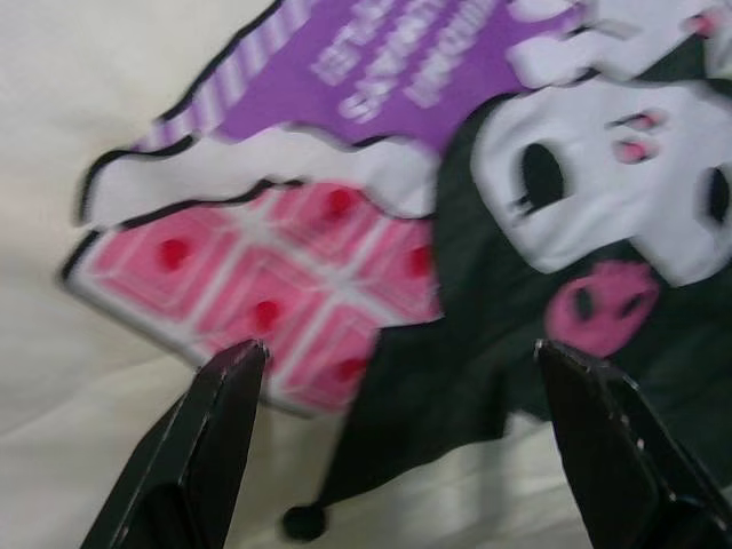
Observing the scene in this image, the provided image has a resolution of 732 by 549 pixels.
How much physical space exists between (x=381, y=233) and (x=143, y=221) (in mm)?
60

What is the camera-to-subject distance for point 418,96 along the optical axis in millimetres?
132

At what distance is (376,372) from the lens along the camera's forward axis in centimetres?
13.2

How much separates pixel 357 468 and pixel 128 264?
0.082m

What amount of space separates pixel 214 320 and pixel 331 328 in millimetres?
30

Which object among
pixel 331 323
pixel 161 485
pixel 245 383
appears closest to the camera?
pixel 161 485

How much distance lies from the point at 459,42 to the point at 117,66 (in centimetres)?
9.1

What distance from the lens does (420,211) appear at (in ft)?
0.438

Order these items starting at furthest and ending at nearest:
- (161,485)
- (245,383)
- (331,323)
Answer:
(331,323), (245,383), (161,485)

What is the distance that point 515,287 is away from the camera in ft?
0.478

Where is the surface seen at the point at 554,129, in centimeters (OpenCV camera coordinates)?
(5.8, -4.5, 14.8)

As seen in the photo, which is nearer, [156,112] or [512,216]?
[156,112]

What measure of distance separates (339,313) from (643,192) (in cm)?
11.2

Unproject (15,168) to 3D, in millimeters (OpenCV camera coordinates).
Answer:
(-77, -22, 100)

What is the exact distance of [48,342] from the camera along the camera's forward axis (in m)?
0.102

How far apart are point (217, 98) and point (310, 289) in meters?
0.053

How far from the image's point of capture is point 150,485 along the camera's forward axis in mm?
65

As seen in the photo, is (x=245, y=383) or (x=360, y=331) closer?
(x=245, y=383)

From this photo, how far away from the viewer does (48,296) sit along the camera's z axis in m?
0.102

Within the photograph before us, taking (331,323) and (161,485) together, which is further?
(331,323)

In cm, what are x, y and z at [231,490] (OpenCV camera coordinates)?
(-2.6, 4.0, 8.5)

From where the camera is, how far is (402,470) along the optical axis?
0.138m

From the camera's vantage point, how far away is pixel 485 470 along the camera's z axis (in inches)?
5.74
